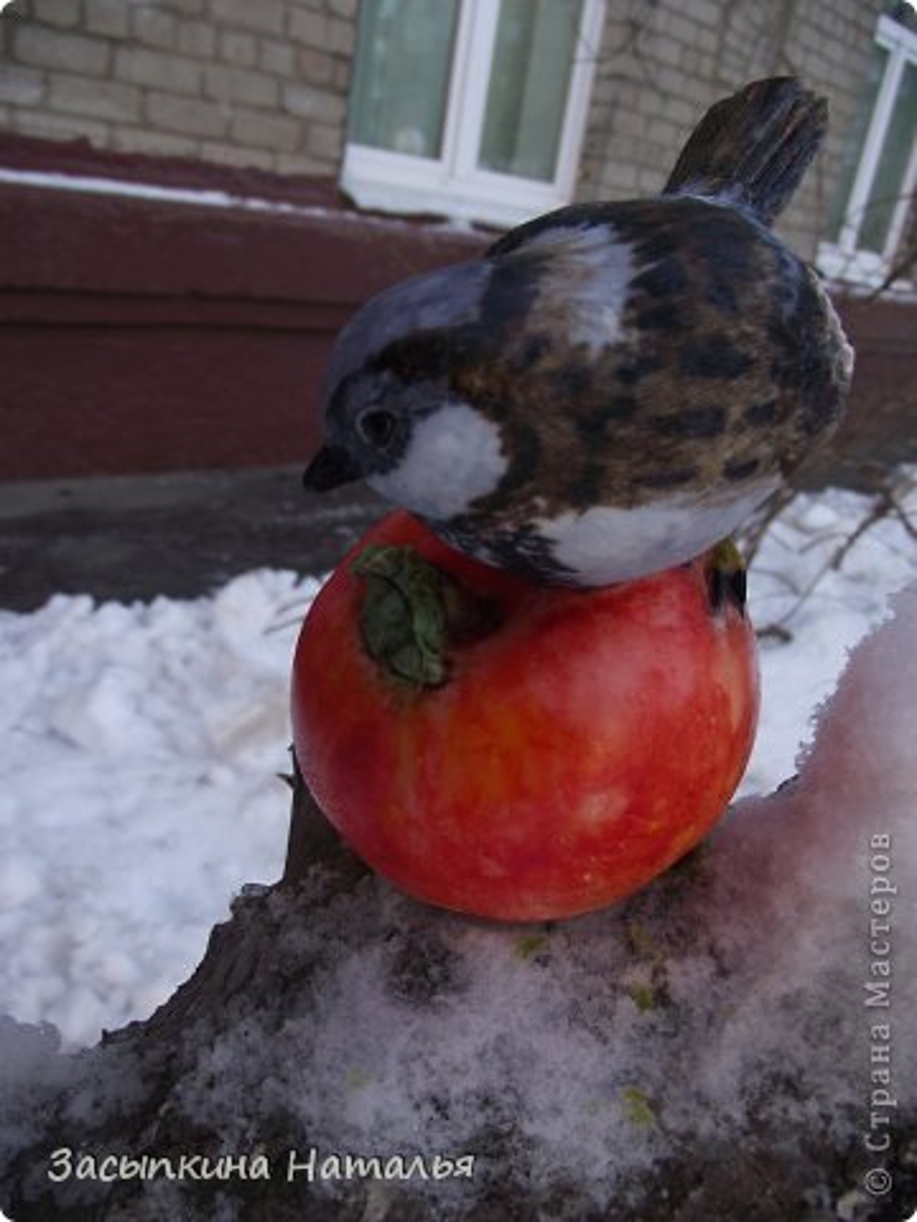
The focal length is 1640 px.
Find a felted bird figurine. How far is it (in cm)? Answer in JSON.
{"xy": [607, 367], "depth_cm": 26.8}
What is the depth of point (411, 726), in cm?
30.6
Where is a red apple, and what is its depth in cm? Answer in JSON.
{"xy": [523, 724], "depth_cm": 29.9}
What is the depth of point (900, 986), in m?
0.322
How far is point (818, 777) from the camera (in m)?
0.345
